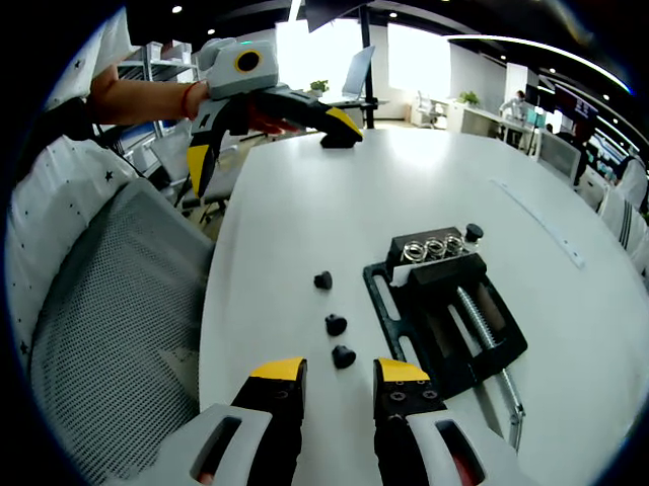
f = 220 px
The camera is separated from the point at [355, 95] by 65.4 cm.
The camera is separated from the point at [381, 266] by 22.2 cm.
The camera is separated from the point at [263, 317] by 19.6 cm.
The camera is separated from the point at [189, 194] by 118.2 cm.
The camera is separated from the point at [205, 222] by 157.6 cm.
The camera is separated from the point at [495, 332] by 13.6 cm.
